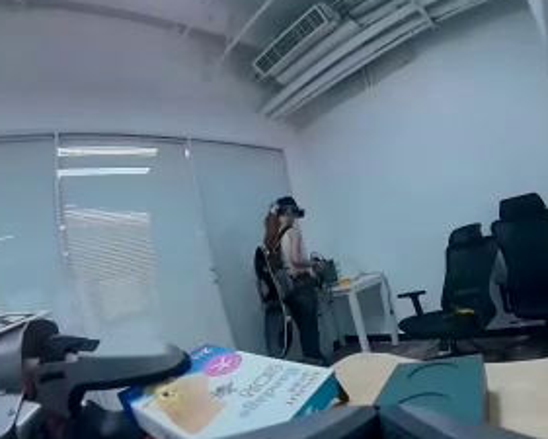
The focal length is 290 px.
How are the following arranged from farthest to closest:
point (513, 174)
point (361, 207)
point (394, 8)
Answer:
1. point (361, 207)
2. point (394, 8)
3. point (513, 174)

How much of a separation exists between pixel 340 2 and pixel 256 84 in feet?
4.777

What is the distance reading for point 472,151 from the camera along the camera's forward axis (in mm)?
1987

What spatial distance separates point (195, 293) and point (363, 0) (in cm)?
285.1

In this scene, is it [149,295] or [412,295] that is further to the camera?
[149,295]

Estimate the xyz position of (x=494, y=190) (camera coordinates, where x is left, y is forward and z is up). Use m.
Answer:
(-1.649, 1.844, 0.282)

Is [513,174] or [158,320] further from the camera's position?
[158,320]

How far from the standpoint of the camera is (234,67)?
343.6 cm

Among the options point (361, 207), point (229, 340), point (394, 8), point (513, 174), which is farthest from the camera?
point (361, 207)

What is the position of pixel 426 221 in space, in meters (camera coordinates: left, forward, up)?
(-1.298, 2.328, 0.009)

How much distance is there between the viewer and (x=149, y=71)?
287.3cm

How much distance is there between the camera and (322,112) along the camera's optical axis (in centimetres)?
332.3

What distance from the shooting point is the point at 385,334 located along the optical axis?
2710 millimetres

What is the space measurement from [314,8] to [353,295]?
2.396 metres

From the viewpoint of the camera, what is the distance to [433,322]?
1.634 m

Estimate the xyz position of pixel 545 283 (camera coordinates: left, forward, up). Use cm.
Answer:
(-179.1, 138.8, -40.0)

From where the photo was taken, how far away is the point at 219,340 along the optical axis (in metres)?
2.555

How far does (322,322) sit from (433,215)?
1627 millimetres

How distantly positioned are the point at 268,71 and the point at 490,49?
199.7cm

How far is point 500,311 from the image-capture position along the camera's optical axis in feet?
5.797

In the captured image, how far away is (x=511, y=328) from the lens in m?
1.691

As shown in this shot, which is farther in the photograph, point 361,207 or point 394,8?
point 361,207

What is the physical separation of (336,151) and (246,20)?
166.2 centimetres
